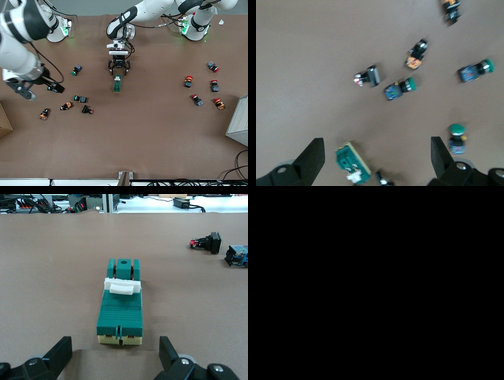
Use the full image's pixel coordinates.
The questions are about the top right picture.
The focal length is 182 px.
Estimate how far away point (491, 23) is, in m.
0.455
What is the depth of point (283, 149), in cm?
54.2
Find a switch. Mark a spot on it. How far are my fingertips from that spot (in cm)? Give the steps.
Where the fingertips would meet: pixel (377, 140), depth ≈ 16.4 cm
Switch: pixel (351, 163), depth ≈ 49.4 cm
Ahead = object depth - fingertip depth = 49.4 - 16.4 = 33.0 cm
Right of the fingertips ≈ -9.5 cm
Down from the fingertips ≈ 18.6 cm
Total distance = sqrt(ahead^2 + right^2 + down^2) = sqrt(33.0^2 + (-9.5)^2 + 18.6^2) = 39.1 cm
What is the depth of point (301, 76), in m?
0.497
